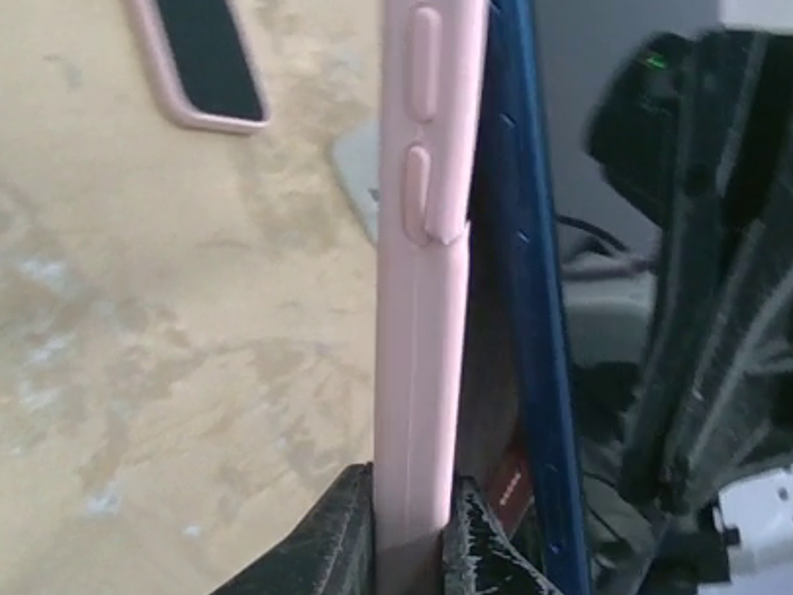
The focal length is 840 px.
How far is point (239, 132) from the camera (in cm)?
49.4
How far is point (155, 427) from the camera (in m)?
0.387
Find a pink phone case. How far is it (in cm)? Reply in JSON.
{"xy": [433, 259], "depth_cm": 10.6}
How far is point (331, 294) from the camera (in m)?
0.521
